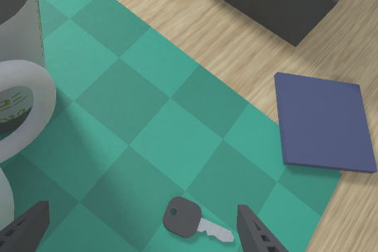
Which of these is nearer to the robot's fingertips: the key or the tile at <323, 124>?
key
